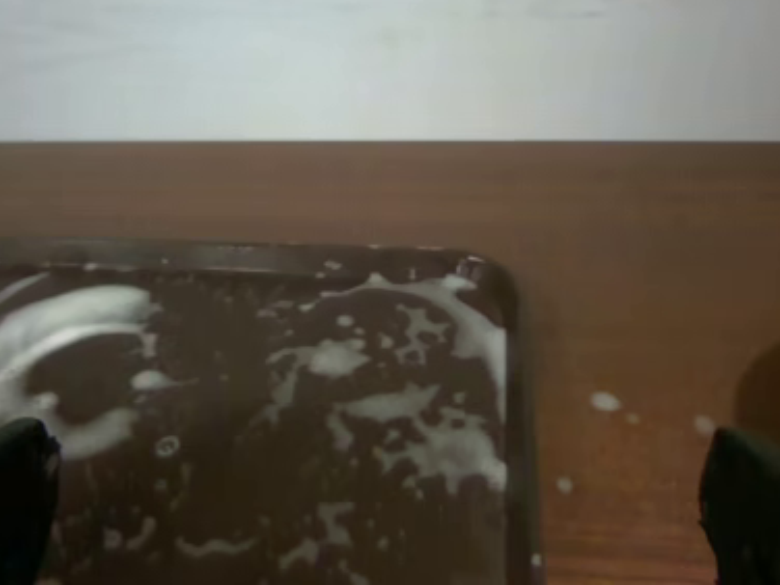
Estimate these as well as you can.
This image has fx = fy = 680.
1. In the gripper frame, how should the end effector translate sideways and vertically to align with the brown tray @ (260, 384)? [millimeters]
Move the gripper 62 mm left and 159 mm down.
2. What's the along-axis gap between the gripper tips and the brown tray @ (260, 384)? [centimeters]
That'd be 21.0 cm.
